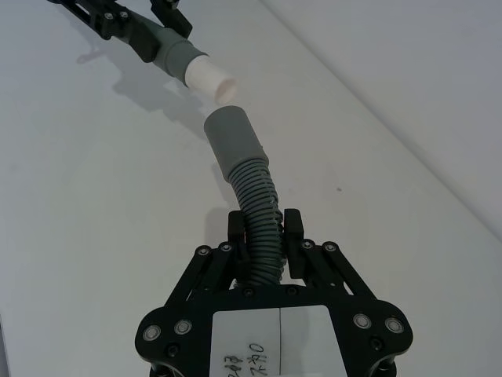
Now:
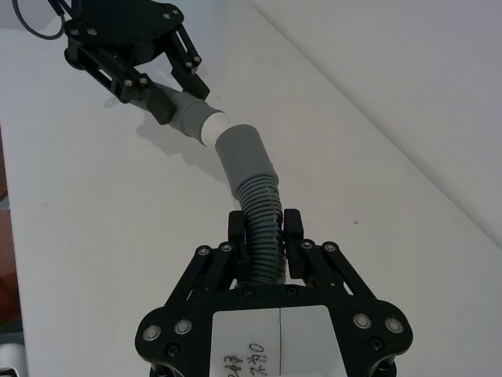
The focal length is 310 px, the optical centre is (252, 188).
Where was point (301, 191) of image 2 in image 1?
[284, 148]
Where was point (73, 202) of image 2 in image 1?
[48, 157]
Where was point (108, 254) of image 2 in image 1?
[88, 208]
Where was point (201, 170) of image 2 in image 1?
[182, 127]
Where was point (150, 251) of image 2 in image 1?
[132, 205]
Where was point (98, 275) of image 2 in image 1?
[78, 228]
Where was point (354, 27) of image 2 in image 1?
out of view
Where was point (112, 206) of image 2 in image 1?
[90, 161]
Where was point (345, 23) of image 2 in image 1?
out of view
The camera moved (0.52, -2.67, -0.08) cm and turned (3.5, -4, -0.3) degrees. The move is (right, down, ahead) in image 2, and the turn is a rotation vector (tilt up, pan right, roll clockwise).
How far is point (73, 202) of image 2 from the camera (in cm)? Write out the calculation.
In image 1: (48, 157)
Lens distortion: small
Corrected for the turn = (48, 157) rotated by (-3.5, 4, 0.3) degrees = (79, 176)
Disparity in y = 176 - 202 = -26 px
Pixels from centre = 176 - 188 = -12 px
Depth = (focal length · move down - pixels from centre · move ahead) / disparity = (310 · (-2.67) - (-12) · (-0.08)) / (-26) = (-827.7 - 0.96) / (-26) = -828.66 / (-26) = 31.9 cm
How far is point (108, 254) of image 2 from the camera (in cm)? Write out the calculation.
In image 1: (88, 208)
Lens distortion: small
Corrected for the turn = (88, 208) rotated by (-3.5, 4, 0.3) degrees = (114, 225)
Disparity in y = 225 - 254 = -29 px
Pixels from centre = 225 - 188 = 37 px
Depth = (focal length · move down - pixels from centre · move ahead) / disparity = (310 · (-2.67) - 37 · (-0.08)) / (-29) = (-827.7 - (-2.96)) / (-29) = -824.74 / (-29) = 28.4 cm
